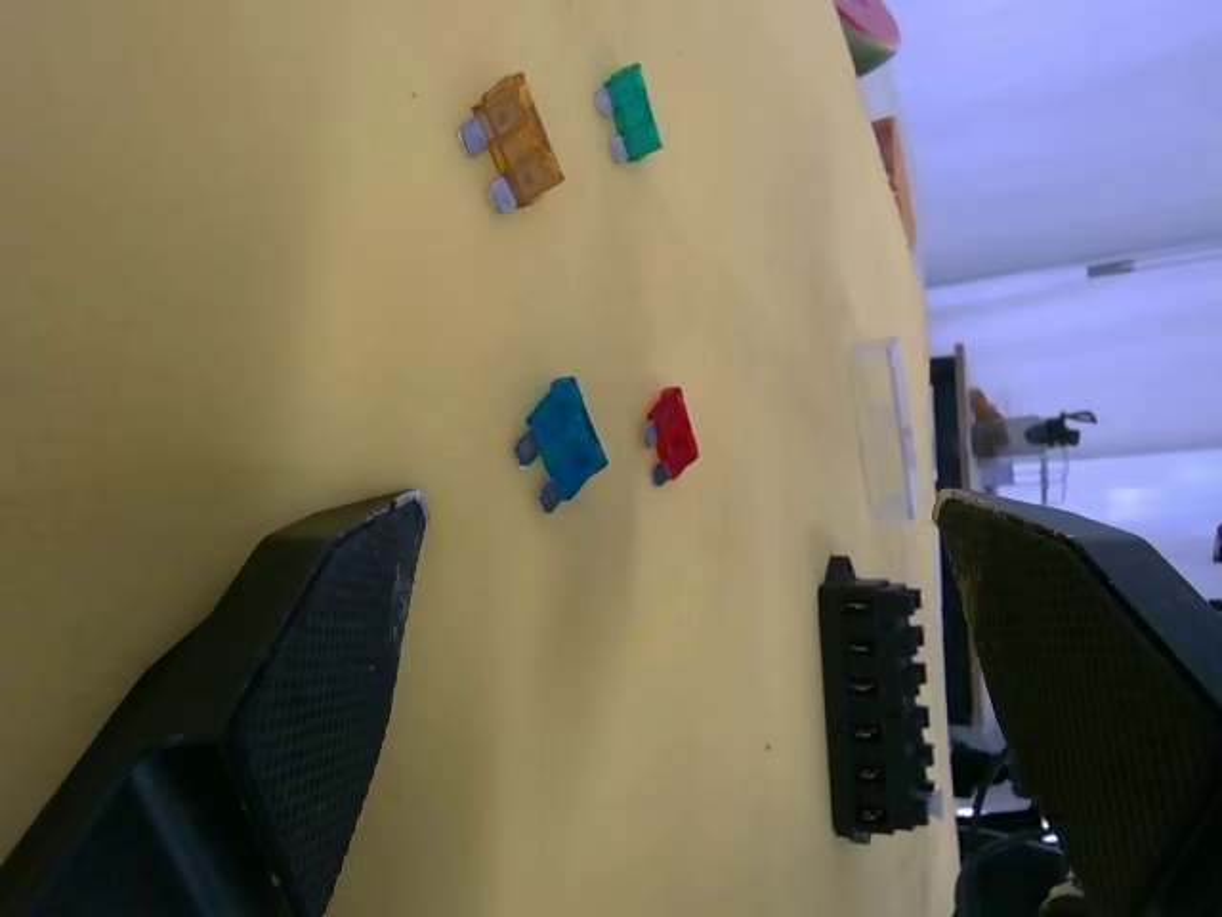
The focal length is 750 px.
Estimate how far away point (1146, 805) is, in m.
0.06
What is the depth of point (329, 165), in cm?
9.4
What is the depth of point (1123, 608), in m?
0.06
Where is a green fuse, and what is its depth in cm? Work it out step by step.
Position in the image: (621, 96)
Endpoints: (615, 73), (638, 159)
Size in the image = √((638 − 615)² + (159 − 73)²) = 89 px
Physical size ≈ 1.9 cm
Distance = focal length × physical size / size in the image = 750 × 1.9 / 89 = 16.0 cm
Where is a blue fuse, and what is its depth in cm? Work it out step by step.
Position in the image: (562, 438)
Endpoints: (538, 405), (581, 486)
Size in the image = √((581 − 538)² + (486 − 405)²) = 92 px
Physical size ≈ 1.6 cm
Distance = focal length × physical size / size in the image = 750 × 1.6 / 92 = 13.0 cm
